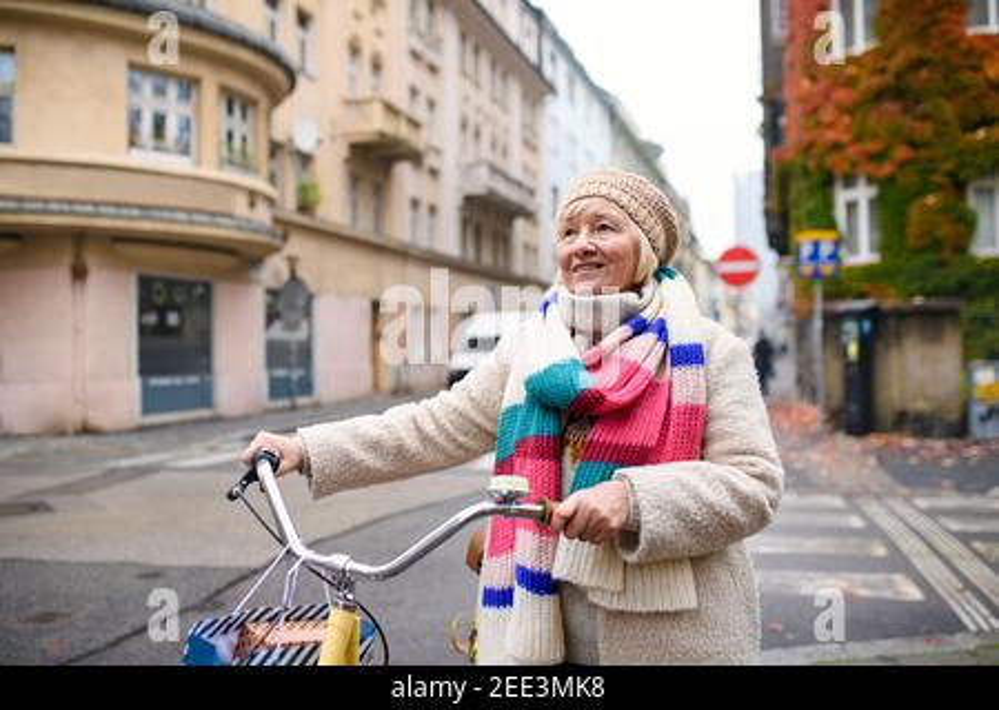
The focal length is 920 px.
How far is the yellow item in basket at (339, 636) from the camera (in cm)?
164.4
